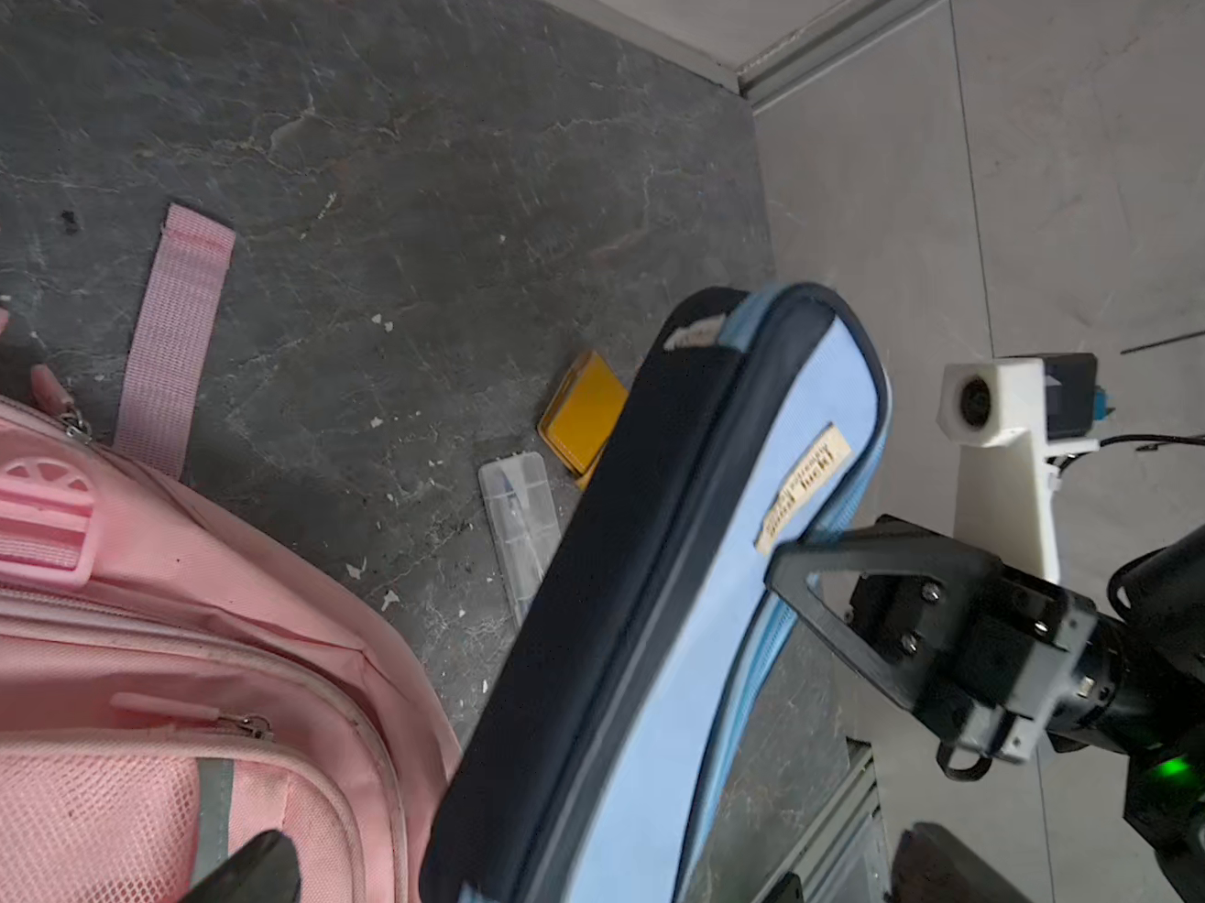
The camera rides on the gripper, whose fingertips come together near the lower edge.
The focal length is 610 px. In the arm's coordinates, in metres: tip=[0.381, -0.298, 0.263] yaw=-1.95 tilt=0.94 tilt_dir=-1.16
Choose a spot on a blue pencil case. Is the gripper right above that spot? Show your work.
Blue pencil case: pixel (673, 644)
Going straight down, the gripper lands at: (263, 736)
Offset right in the picture ≈ 0.065 m
Offset up in the picture ≈ 0.029 m
Picture right, in the arm's axes = (cos(yaw), sin(yaw)) = (cos(-1.95), sin(-1.95)) = (-0.370, -0.929)
Picture up, in the arm's axes = (-sin(yaw), cos(yaw)) = (0.929, -0.370)
Move = offset right × picture right + offset up × picture up = 0.065 × (-0.370, -0.929) + 0.029 × (0.929, -0.370) = (0.003, -0.071) m
New position = tip + move = (0.381, -0.298) + (0.003, -0.071) = (0.384, -0.369) m
Distance to move = √(0.003² + (-0.071)²) = 0.071 m
Lined up (within 0.02 m)? 0.071 ≥ 0.02, so no
